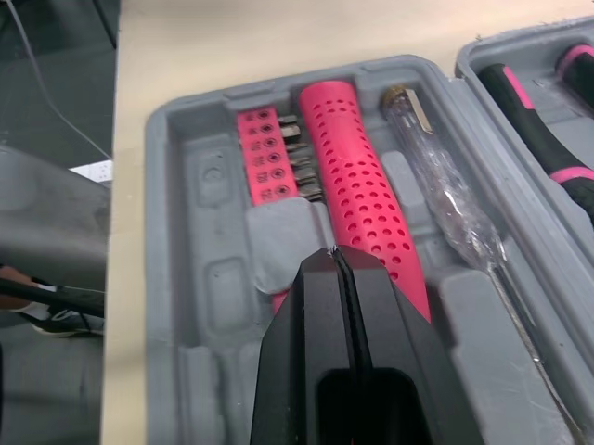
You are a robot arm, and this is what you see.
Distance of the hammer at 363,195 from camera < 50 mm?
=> No.
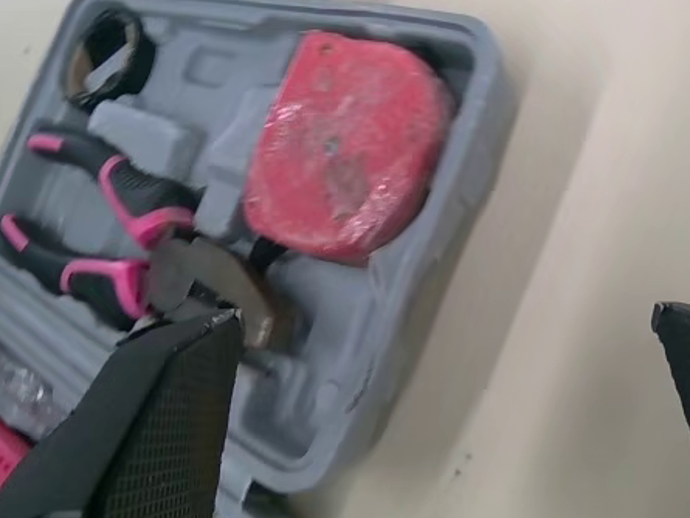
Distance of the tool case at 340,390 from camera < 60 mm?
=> No.
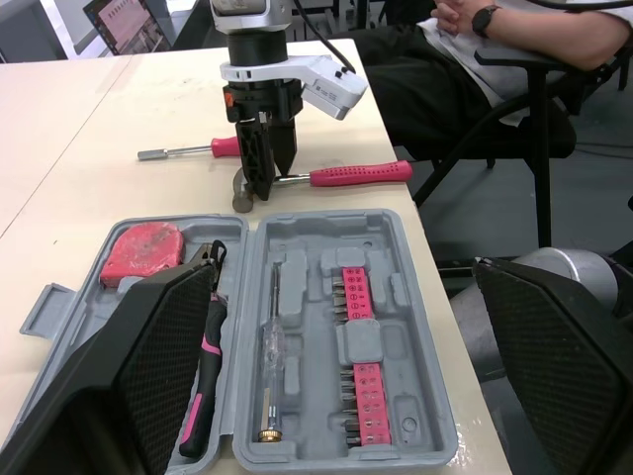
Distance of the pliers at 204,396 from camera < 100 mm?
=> No.
